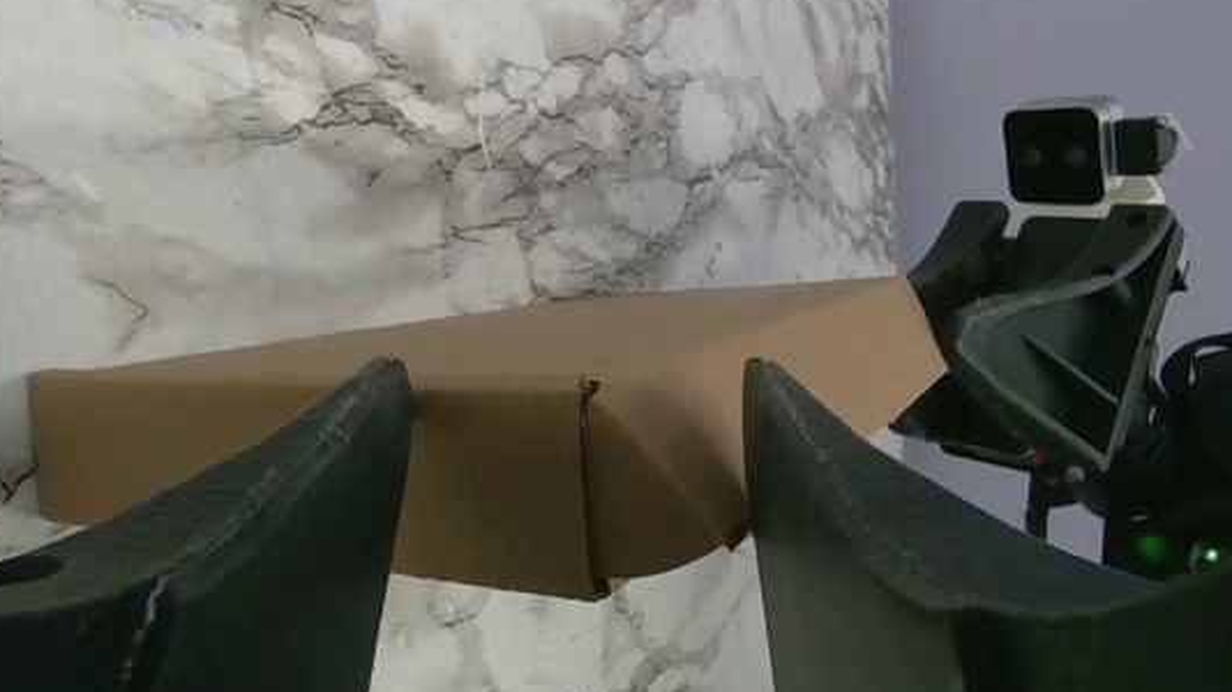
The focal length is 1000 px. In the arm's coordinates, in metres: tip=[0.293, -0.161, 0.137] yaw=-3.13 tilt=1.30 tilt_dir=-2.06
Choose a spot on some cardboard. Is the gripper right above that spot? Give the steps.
Cardboard: at (573, 467)
Going straight down, the gripper lands at: (571, 380)
Offset right in the image ≈ -0.008 m
Offset up in the image ≈ -0.012 m
Image right, in the arm's axes = (cos(yaw), sin(yaw)) = (cos(-3.13), sin(-3.13)) = (-1.000, -0.012)
Image up, in the arm's axes = (-sin(yaw), cos(yaw)) = (0.012, -1.000)
Move = offset right * image right + offset up * image up = -0.008 * (-1.000, -0.012) + (-0.012) * (0.012, -1.000) = (0.008, 0.012) m
New position = tip + move = (0.293, -0.161) + (0.008, 0.012) = (0.301, -0.149) m
Distance to move = sqrt(0.008^2 + 0.012^2) = 0.014 m
Lined up (within 0.02 m)? 0.014 < 0.02, so yes
